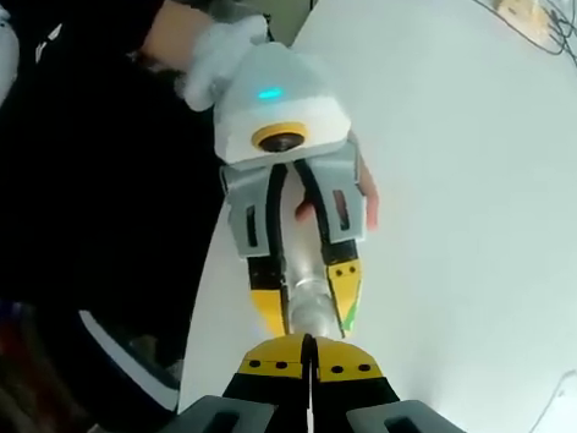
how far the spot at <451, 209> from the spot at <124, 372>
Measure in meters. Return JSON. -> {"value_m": 0.494}
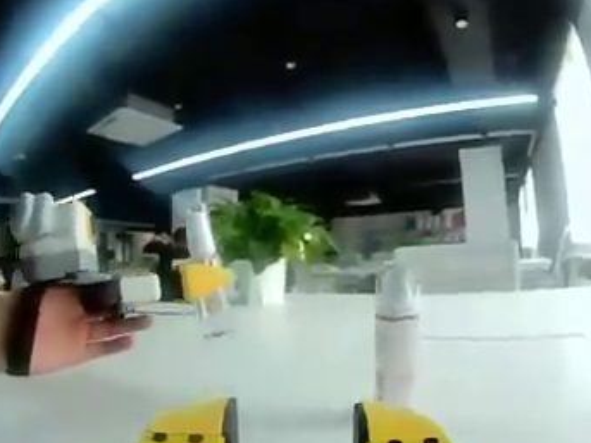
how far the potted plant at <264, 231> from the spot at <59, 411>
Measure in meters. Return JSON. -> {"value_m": 0.748}
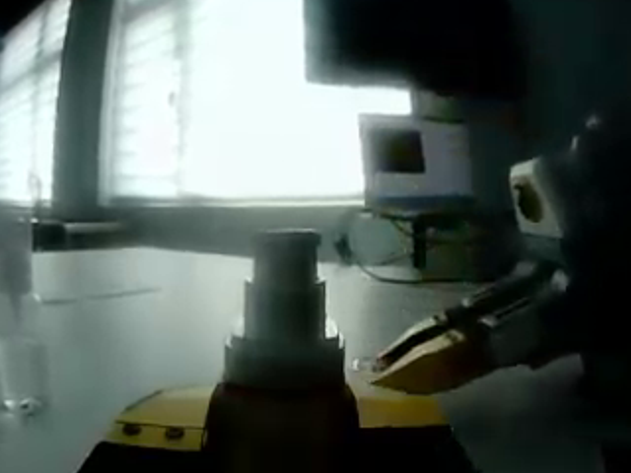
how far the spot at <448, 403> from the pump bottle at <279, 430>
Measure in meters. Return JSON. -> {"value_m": 0.196}
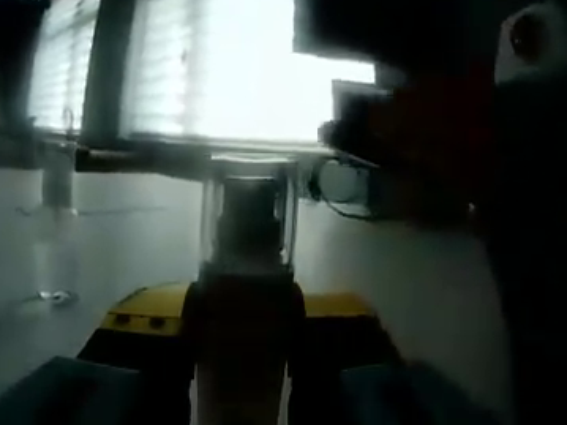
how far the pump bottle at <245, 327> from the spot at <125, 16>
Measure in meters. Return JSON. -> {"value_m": 2.762}
